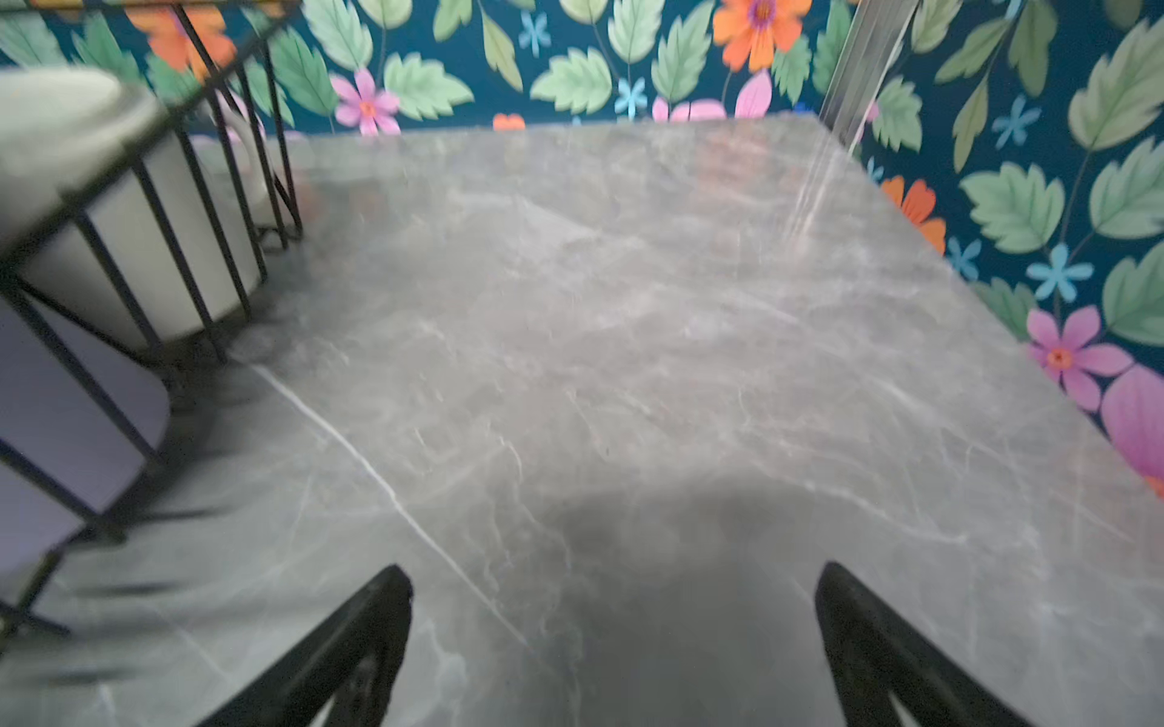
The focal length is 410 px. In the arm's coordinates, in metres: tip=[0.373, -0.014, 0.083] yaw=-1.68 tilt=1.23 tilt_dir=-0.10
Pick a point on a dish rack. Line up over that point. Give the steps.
Dish rack: pixel (179, 114)
Going straight down, the gripper lands at: (606, 648)
Error right in the picture ~ -0.140 m
Error up in the picture ~ 0.115 m
Picture right, in the arm's axes = (cos(yaw), sin(yaw)) = (cos(-1.68), sin(-1.68)) = (-0.109, -0.994)
Picture up, in the arm's axes = (-sin(yaw), cos(yaw)) = (0.994, -0.109)
Move = error right * picture right + error up * picture up = -0.140 * (-0.109, -0.994) + 0.115 * (0.994, -0.109) = (0.130, 0.127) m
Target = tip + move = (0.373, -0.014) + (0.130, 0.127) = (0.503, 0.113) m
Distance to move = sqrt(0.130**2 + 0.127**2) = 0.182 m
Lined up to begin with (within 0.02 m)? 0.182 >= 0.02, so no
